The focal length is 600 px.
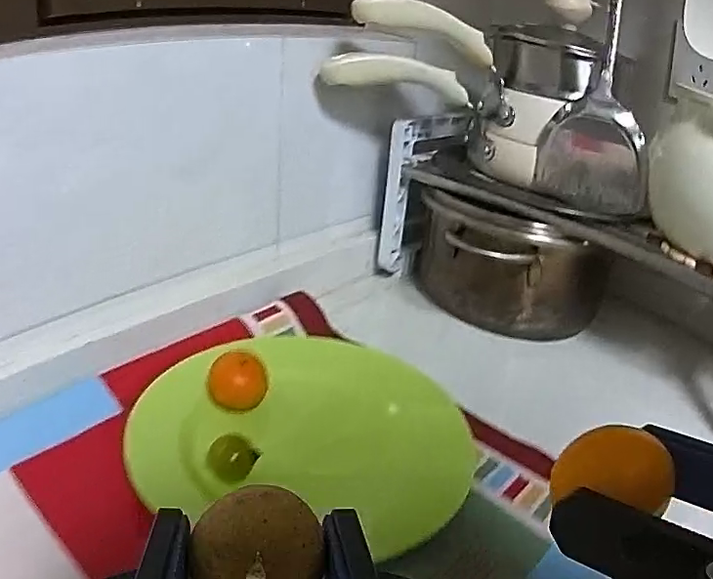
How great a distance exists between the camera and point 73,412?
36.5 centimetres

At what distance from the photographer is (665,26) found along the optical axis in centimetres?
54.7

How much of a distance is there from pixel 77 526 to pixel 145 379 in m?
0.13

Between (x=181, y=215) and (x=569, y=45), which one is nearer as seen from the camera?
(x=181, y=215)

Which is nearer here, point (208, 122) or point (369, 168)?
point (208, 122)

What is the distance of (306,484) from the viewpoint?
0.34 metres

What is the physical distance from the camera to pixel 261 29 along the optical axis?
18.25 inches

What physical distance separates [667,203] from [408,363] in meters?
0.25

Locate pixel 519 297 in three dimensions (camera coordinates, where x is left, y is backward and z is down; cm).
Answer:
(-14.6, -52.5, 0.4)

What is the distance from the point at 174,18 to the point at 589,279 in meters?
0.42

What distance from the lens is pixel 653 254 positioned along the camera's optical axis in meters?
0.44

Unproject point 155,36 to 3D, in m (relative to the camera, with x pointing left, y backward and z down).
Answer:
(0.132, -0.378, -0.182)

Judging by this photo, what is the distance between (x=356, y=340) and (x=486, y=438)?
15.2cm

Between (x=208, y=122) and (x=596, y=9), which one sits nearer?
(x=208, y=122)

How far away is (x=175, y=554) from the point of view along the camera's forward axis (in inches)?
3.82

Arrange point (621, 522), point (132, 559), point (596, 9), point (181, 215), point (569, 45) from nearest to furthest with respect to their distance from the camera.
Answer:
point (621, 522)
point (132, 559)
point (181, 215)
point (569, 45)
point (596, 9)

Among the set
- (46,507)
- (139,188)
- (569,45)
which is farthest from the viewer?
(569,45)

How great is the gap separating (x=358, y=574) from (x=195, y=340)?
0.38 m

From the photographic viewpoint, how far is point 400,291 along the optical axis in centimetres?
60.9

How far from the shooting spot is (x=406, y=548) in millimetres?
291

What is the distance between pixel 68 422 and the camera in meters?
0.36

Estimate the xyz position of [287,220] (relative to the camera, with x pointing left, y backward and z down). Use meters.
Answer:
(0.060, -0.534, -0.062)

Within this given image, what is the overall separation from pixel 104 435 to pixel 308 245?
0.27 m
